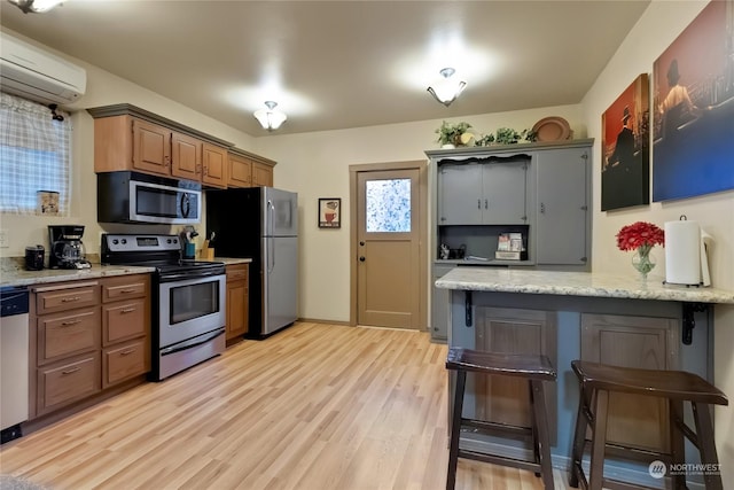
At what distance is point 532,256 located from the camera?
364 cm

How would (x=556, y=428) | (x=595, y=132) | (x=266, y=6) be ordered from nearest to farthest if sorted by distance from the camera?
(x=556, y=428) < (x=266, y=6) < (x=595, y=132)

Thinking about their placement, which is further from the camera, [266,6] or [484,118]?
[484,118]

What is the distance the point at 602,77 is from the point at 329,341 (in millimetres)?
3627

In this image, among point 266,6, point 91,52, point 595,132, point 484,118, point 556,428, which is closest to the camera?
point 556,428

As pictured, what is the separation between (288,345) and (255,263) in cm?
100

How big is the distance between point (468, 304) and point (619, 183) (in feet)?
5.29

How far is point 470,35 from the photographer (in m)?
2.46

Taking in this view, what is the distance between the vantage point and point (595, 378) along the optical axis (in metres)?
1.33

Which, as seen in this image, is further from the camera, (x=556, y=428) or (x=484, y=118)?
(x=484, y=118)

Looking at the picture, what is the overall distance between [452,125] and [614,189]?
6.56 ft

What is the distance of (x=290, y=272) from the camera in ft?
14.4

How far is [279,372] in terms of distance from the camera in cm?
301

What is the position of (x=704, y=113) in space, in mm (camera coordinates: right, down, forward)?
(1439, -562, 1493)

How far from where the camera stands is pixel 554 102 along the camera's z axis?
3744mm

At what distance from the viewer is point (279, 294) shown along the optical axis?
418cm

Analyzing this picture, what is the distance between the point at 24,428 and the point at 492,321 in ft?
9.07

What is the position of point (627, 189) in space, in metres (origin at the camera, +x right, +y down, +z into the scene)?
(1.75, -0.37, 2.36)

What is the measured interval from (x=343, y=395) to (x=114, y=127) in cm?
285

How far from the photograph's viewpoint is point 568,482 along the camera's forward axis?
167 cm

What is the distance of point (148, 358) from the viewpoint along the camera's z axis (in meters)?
2.77

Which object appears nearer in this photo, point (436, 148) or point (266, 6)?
point (266, 6)

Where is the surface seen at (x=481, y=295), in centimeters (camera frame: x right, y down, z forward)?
(61, 27, 187)
